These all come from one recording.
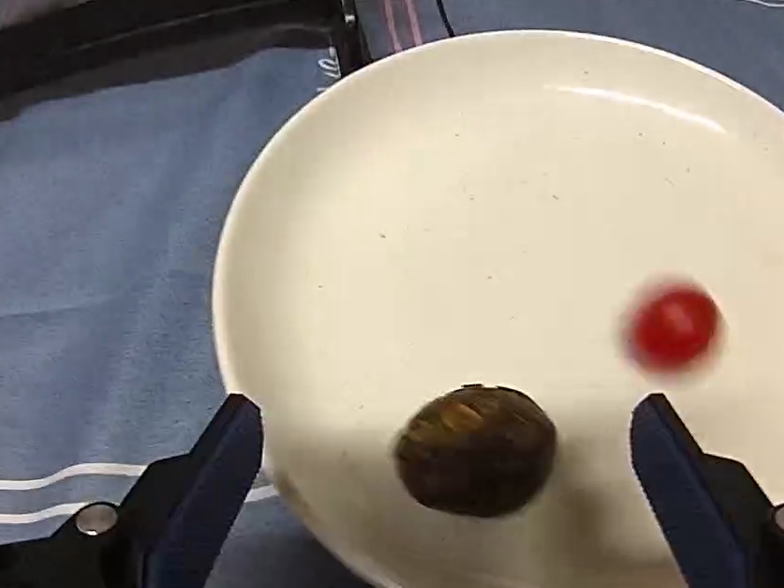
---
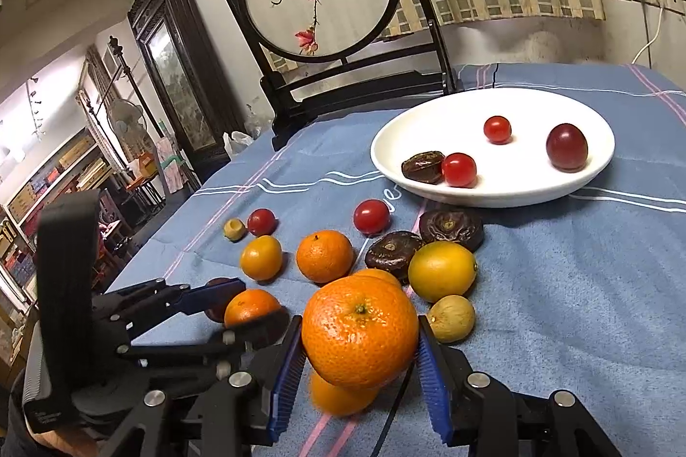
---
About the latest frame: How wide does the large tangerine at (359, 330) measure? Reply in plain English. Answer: About 4.2 cm.
